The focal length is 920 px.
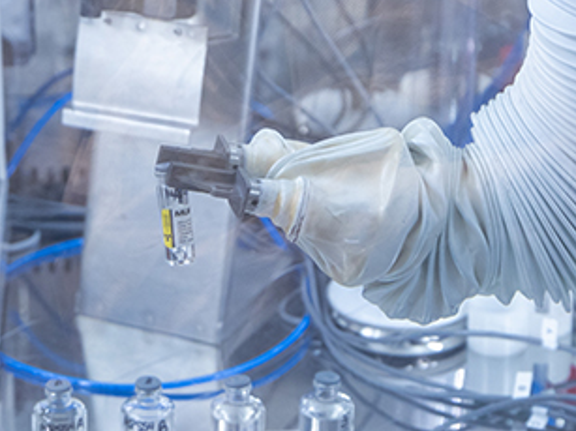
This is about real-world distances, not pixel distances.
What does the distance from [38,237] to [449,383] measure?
347 millimetres

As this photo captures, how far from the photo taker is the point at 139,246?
0.66 m

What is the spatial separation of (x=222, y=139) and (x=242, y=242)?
0.08m

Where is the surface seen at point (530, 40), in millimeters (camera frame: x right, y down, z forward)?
(160, -117, 606)

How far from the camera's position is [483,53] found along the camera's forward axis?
2.09ft

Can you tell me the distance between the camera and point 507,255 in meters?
0.66

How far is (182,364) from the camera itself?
676mm

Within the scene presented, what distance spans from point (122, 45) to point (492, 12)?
24 centimetres

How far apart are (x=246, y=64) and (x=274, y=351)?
0.70 ft

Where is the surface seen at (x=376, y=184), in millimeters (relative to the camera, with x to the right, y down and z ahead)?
(62, -22, 644)

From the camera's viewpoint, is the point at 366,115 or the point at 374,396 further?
the point at 374,396

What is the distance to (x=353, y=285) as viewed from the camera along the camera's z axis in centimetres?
65

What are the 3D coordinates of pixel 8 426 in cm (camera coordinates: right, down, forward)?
(-19, 14, 64)

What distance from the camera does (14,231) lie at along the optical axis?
67 cm

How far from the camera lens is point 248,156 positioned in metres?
0.64

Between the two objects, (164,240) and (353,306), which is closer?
(164,240)

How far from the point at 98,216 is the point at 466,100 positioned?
271mm

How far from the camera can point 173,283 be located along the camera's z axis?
0.72 metres

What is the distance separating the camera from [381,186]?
0.64m

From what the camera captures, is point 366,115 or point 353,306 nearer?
point 366,115

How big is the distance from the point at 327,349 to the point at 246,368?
0.25 ft
